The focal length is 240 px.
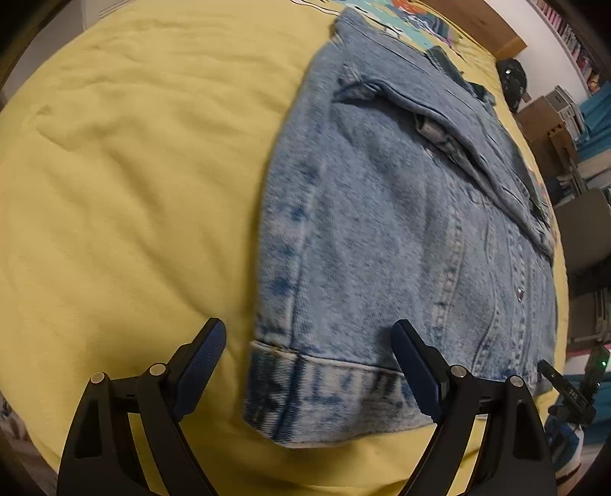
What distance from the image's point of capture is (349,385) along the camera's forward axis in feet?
0.34

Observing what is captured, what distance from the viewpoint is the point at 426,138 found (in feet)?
0.59

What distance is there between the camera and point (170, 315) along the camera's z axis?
102 mm

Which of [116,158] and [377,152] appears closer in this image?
[116,158]

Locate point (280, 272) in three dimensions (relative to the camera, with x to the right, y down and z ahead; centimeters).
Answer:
(-1.2, 0.7, 10.9)

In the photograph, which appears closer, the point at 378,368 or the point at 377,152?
the point at 378,368

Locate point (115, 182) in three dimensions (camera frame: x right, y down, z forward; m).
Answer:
(-0.117, -0.046, 0.103)

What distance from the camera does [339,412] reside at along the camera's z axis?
9.9cm

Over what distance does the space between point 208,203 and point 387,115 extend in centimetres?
16.7

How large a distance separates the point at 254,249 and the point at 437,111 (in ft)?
0.65

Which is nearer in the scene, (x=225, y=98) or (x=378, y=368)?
(x=378, y=368)

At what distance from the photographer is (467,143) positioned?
168mm

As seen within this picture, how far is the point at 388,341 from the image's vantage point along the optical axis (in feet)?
0.39

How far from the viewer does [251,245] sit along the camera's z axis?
12.2 centimetres

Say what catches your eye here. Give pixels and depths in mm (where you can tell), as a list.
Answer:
- wooden headboard (481,23)
- yellow cover (126,183): 106 mm

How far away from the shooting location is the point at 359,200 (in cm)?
14.0

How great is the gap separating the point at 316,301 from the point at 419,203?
4.39 inches

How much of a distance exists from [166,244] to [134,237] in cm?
2.1
